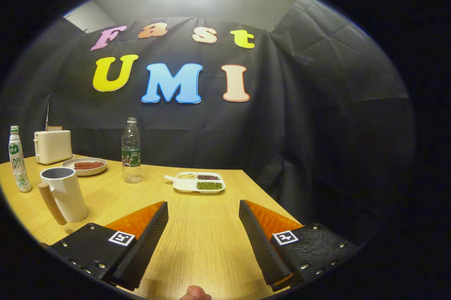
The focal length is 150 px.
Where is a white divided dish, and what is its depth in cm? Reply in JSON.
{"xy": [185, 185], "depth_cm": 40.7}
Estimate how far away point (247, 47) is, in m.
0.753
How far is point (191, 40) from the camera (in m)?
0.728
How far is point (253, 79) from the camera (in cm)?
78.1
